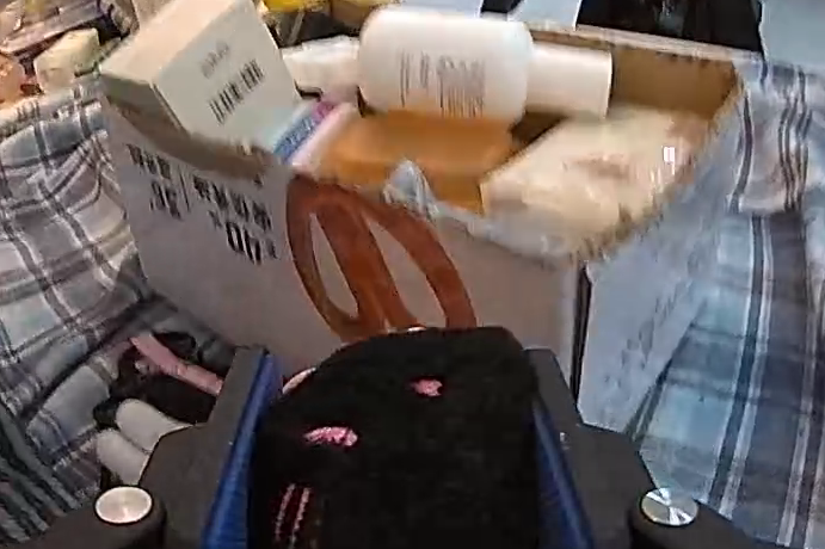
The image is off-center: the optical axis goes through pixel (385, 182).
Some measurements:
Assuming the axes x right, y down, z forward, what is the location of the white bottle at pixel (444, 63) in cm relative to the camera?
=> [2.1, -4.0, 25.1]
